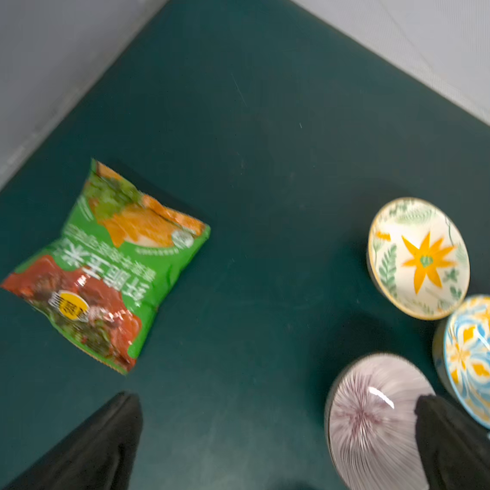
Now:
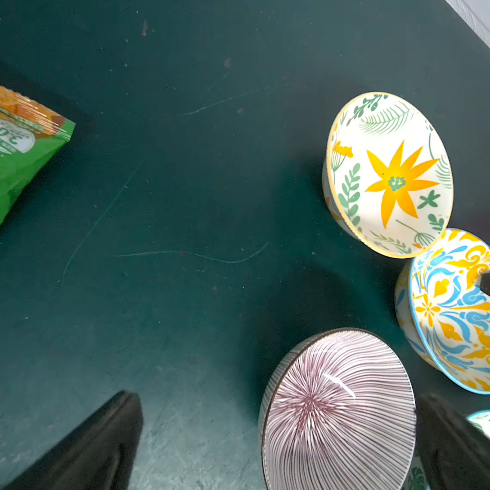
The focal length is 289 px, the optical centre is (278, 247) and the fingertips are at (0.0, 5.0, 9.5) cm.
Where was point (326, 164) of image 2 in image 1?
[369, 245]
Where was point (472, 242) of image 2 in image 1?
out of view
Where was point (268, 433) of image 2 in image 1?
[330, 432]
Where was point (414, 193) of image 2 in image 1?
[439, 269]
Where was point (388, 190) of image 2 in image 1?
[419, 265]
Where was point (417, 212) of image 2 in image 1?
[441, 284]
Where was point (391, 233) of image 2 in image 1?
[421, 299]
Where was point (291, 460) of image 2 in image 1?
[348, 455]
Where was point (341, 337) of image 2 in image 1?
[381, 361]
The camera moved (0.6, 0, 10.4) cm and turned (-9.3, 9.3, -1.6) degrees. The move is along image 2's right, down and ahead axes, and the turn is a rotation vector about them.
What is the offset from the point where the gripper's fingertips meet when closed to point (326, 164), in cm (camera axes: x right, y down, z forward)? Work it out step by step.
Match in image 1: (369, 245)
Lens distortion: small, but non-square pixels can throw off triangulation
Depth ≈ 20.4 cm
Right of the camera ≈ 3.4 cm
Down from the camera ≈ -5.5 cm
From the fingertips = (right, down, depth) - fingertips = (3.4, -5.5, 20.4) - (0.0, 5.0, 9.5) = (3.4, -10.5, 10.9) cm
Between the fingers? no
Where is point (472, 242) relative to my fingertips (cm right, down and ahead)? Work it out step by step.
Match in image 1: out of view, so can't triangulate
Depth ≈ 25.0 cm
Right of the camera = (x - centre x) × depth / focal length = (472 - 278) × 25.0 / 289 = 16.8 cm
Down from the camera = (y - centre y) × depth / focal length = (242 - 247) × 25.0 / 289 = -0.4 cm
From the fingertips = (right, down, depth) - fingertips = (16.8, -0.4, 25.0) - (0.0, 5.0, 9.5) = (16.8, -5.4, 15.5) cm
Between the fingers? no
